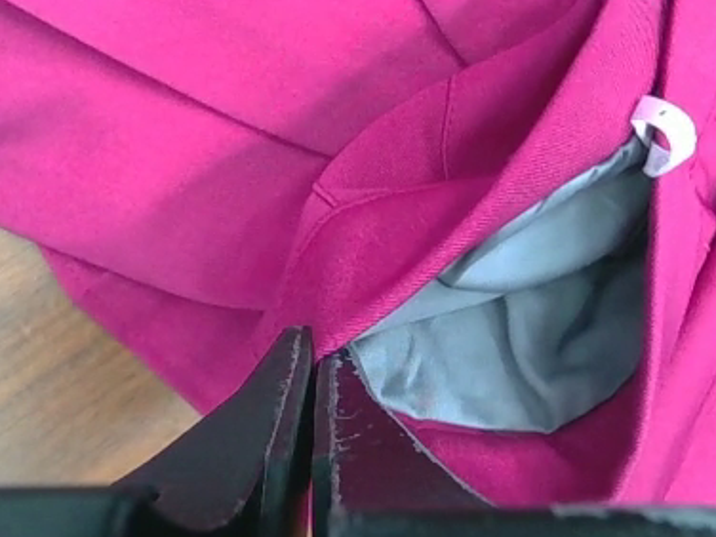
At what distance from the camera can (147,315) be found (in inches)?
9.06

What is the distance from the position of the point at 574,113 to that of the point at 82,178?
0.140m

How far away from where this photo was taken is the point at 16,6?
19.9 cm

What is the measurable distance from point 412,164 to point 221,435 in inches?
5.13

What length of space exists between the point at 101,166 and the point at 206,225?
3.5 cm

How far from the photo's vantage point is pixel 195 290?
0.731 ft

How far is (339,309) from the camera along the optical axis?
155 mm

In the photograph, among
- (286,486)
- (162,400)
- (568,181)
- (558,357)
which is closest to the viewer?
(286,486)

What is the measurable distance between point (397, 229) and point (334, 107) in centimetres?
6.7

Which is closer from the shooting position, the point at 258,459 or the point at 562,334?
the point at 258,459

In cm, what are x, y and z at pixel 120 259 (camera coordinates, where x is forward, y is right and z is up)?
(22.1, -7.1, 0.3)

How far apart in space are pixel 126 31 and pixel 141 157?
0.120ft

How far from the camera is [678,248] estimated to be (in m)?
0.196

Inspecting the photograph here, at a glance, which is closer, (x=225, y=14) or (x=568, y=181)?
(x=568, y=181)

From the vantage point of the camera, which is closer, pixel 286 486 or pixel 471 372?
pixel 286 486

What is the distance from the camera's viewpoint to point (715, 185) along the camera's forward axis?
22.1 centimetres

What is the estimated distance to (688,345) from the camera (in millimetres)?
207

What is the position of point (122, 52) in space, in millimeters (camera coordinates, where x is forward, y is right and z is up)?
(211, -68, 62)

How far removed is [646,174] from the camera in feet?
0.633

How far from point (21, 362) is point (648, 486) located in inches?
7.28

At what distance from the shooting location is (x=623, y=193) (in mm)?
193

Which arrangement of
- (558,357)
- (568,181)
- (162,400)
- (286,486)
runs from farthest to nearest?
(162,400) > (558,357) > (568,181) > (286,486)

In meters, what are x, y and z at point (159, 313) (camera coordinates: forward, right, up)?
(0.230, -0.061, -0.014)
